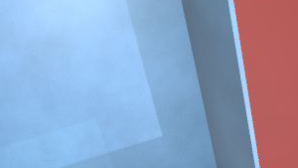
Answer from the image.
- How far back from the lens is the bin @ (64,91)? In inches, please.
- ~9.1 inches
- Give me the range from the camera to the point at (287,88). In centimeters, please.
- ~27.1 centimeters
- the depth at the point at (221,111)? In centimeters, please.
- ~22.0 centimeters
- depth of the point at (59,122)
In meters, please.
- ~0.238 meters
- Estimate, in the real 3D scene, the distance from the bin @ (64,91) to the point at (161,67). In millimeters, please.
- ~66 millimeters
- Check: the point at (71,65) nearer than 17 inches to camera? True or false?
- true
